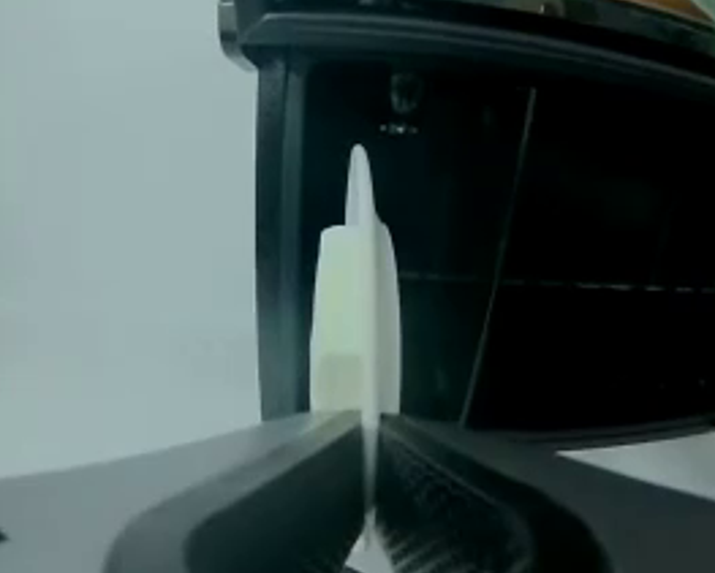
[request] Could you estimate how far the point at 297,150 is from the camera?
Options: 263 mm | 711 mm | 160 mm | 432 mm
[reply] 263 mm
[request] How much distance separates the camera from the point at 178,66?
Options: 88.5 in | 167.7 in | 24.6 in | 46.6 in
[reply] 24.6 in
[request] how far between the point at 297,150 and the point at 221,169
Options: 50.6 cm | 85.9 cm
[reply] 50.6 cm
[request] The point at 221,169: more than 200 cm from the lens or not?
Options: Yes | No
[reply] No
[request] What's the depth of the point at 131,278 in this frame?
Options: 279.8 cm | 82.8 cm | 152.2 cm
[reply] 82.8 cm
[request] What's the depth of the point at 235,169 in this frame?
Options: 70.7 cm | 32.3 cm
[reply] 70.7 cm
